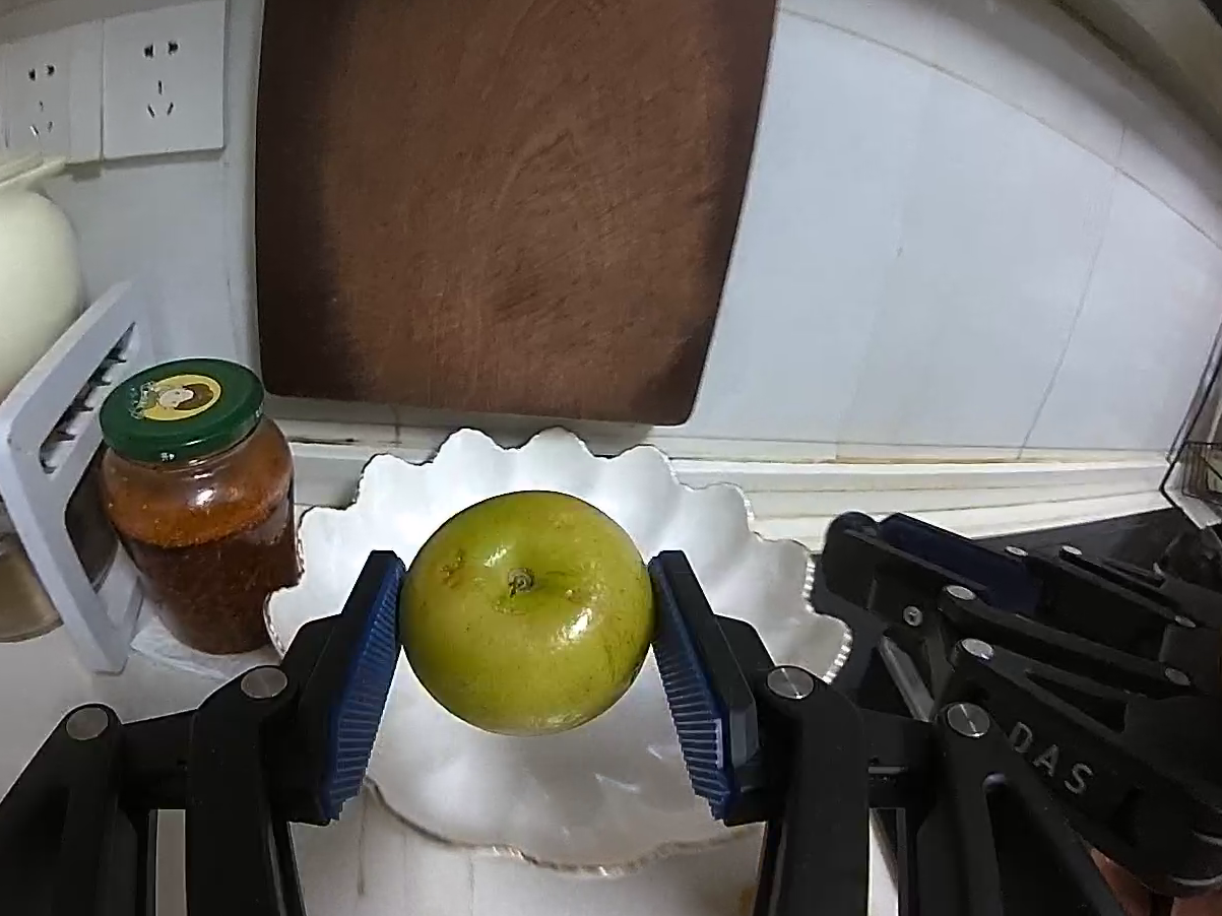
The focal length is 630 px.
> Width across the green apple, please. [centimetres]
Approx. 4.3 centimetres
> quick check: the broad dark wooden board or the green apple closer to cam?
The green apple
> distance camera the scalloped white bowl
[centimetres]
Approx. 25.2 centimetres
